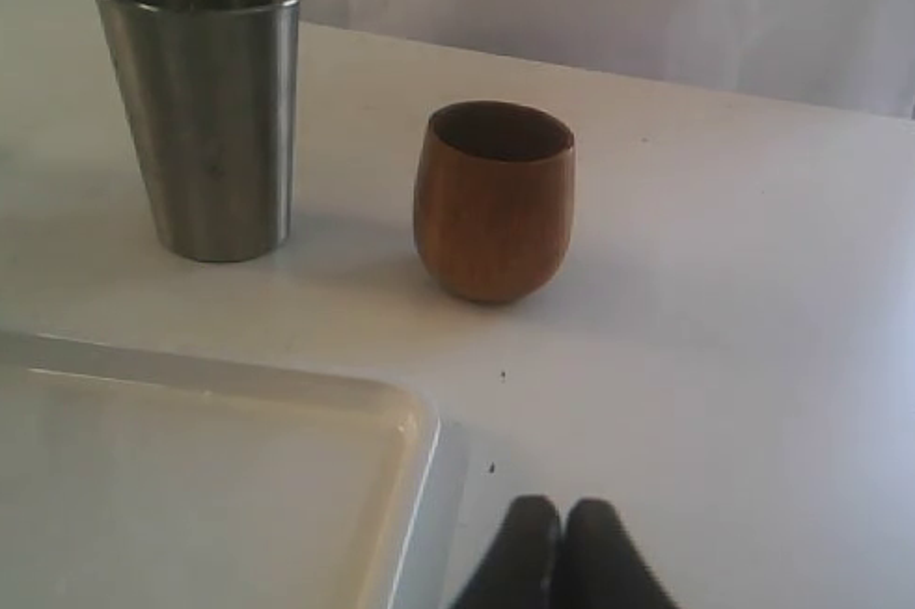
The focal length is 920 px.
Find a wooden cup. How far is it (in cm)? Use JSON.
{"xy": [494, 181], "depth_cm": 39.0}
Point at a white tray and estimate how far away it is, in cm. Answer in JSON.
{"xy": [185, 527], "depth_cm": 31.2}
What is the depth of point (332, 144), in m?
0.569
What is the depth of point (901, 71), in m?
0.754
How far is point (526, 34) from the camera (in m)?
0.751
